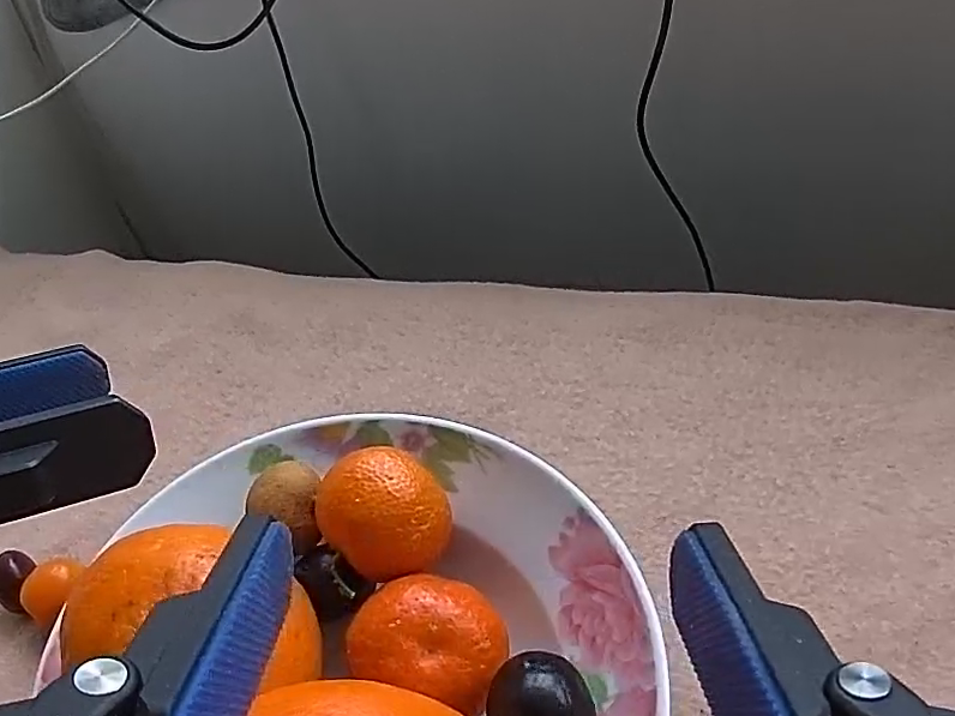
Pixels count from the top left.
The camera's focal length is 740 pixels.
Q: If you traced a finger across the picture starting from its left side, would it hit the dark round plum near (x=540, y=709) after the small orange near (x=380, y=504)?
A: yes
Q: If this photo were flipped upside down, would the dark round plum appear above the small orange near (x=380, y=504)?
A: yes
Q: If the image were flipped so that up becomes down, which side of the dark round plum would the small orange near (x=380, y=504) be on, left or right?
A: left
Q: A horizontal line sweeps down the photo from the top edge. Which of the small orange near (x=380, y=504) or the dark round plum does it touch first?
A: the small orange
